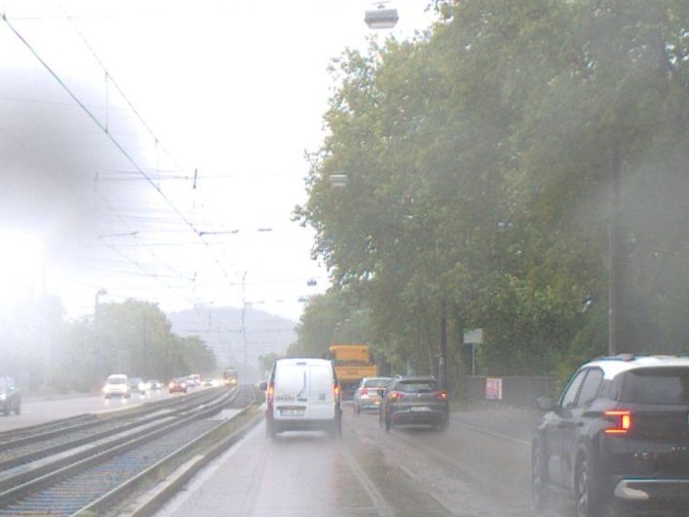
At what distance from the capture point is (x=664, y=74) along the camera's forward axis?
131ft

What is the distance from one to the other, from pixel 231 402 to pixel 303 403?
5.26ft

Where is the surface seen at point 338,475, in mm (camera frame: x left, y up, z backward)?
(137, -4605, -35197)

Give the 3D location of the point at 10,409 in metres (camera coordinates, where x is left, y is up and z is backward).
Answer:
(13.79, -5.93, -65.27)

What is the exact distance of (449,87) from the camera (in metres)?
52.0

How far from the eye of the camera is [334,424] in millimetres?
35338

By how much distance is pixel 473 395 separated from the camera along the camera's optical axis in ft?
248

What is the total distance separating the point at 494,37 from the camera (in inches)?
1907

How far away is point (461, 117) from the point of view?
162 ft

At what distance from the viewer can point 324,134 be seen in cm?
8046

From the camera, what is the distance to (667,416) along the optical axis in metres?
13.7

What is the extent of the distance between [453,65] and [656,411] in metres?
35.4

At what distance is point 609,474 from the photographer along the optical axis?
13859 millimetres

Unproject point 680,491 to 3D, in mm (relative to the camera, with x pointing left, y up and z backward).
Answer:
(-2894, -1913, -13605)
